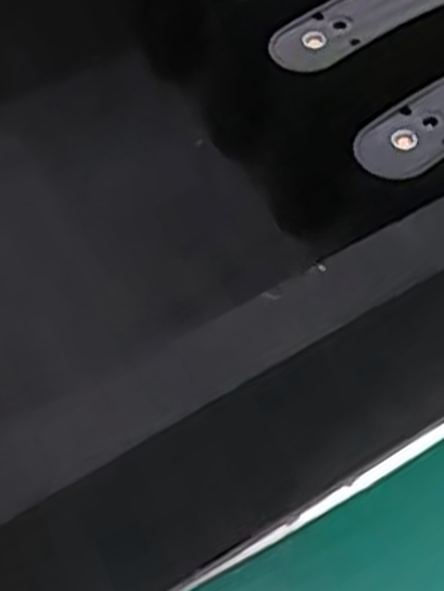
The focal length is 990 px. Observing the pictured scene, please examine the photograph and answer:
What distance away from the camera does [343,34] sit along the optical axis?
39.1 centimetres

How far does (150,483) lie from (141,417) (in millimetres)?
31

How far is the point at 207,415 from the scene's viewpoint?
1.016 ft

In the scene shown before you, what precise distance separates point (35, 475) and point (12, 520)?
0.52 inches

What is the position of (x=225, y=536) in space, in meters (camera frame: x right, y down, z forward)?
(0.002, 0.091, 0.391)

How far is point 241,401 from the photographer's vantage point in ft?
1.032

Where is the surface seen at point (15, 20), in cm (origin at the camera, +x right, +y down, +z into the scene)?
(-10.5, -14.0, 50.2)

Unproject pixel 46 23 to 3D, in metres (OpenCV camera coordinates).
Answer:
(-0.091, -0.140, 0.506)

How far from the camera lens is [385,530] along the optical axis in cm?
40.1

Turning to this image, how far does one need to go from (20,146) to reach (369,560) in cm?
28.1

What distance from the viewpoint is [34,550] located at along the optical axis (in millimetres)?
313

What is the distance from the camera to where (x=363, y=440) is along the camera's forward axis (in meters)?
0.394

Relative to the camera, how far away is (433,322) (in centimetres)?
35.3

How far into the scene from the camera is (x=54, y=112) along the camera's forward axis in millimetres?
535

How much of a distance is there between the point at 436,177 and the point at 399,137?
0.069 ft

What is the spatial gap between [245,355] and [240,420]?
0.92 inches

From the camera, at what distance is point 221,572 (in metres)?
0.399

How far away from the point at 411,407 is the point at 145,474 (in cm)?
12.7
